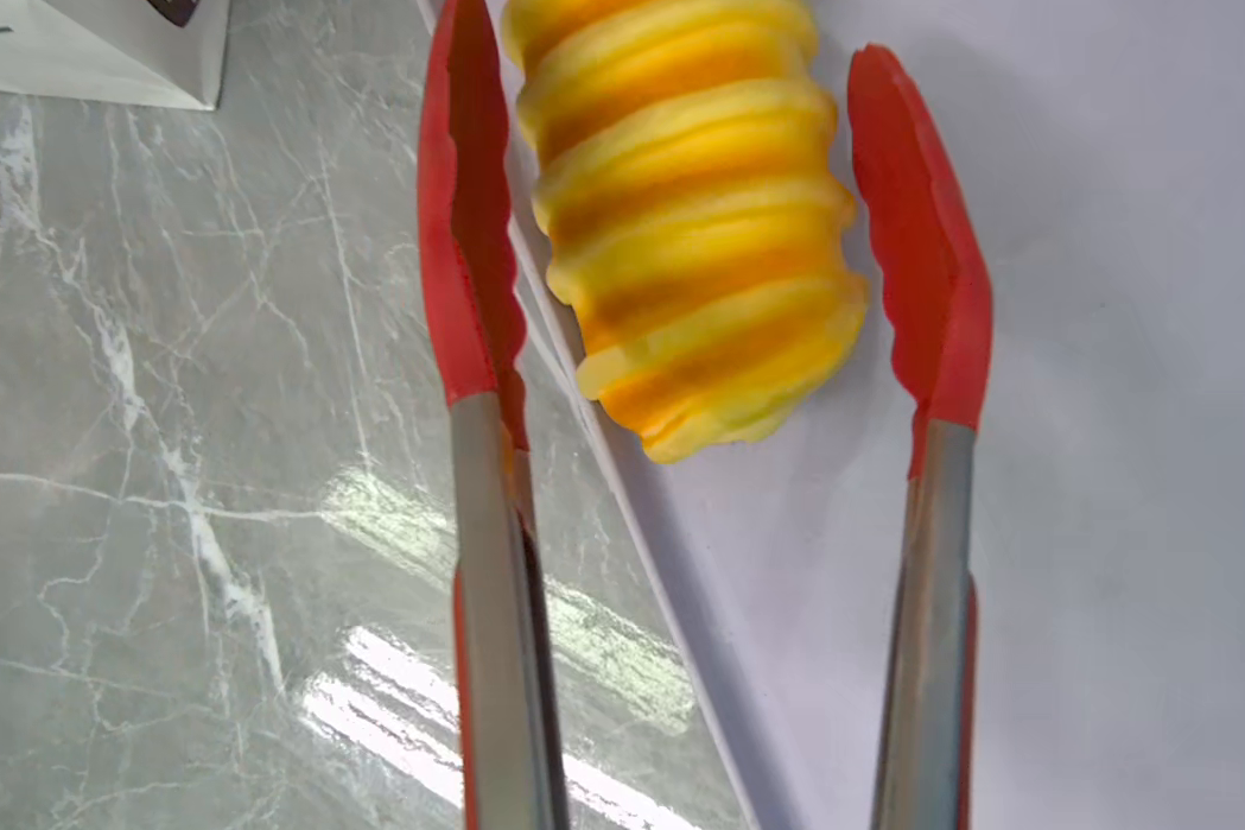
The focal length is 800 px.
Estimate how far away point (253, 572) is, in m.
0.212
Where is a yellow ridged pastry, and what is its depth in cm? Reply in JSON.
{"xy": [658, 24], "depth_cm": 15.2}
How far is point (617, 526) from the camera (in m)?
0.201
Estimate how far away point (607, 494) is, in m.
0.201
